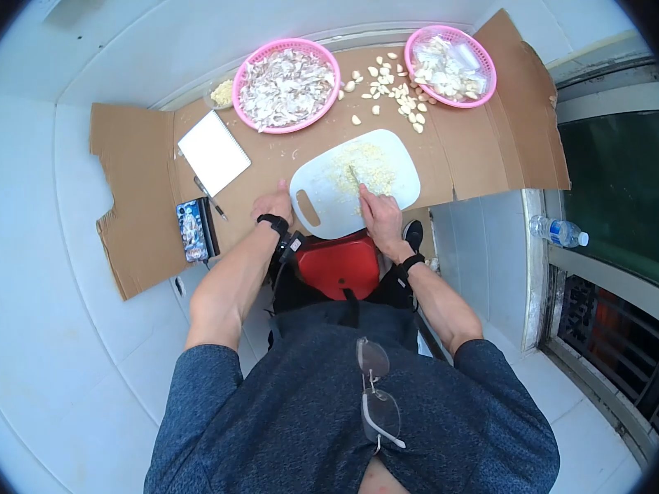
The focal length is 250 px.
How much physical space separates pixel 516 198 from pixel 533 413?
2.062 ft

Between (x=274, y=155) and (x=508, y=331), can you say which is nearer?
(x=274, y=155)

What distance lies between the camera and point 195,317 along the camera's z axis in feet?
0.924

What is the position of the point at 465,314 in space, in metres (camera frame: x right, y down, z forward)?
(0.252, 0.122, 0.407)

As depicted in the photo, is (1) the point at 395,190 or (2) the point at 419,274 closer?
(2) the point at 419,274

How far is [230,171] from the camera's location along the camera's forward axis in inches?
23.64

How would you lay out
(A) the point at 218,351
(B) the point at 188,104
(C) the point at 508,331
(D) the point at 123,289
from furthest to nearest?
(C) the point at 508,331 → (B) the point at 188,104 → (D) the point at 123,289 → (A) the point at 218,351

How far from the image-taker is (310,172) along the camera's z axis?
60.7 centimetres

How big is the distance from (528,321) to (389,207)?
0.640 metres

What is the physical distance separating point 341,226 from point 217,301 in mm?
396

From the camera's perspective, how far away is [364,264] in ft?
3.169

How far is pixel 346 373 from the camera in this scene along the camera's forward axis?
10.53 inches

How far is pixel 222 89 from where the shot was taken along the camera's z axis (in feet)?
1.730

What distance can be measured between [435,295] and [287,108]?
0.499m

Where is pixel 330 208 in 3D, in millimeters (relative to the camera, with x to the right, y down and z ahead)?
(2, -95, 622)

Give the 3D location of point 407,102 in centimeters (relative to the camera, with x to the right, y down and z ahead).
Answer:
(20.6, -37.7, 56.1)

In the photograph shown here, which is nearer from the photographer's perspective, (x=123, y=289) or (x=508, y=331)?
(x=123, y=289)

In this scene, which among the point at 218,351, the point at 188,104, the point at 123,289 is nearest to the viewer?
the point at 218,351

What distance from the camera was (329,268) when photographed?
98.7 centimetres

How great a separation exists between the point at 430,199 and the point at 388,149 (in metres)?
0.169

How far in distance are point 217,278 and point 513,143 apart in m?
0.771

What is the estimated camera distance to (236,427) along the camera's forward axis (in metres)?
0.183

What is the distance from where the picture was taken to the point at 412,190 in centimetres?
60.8
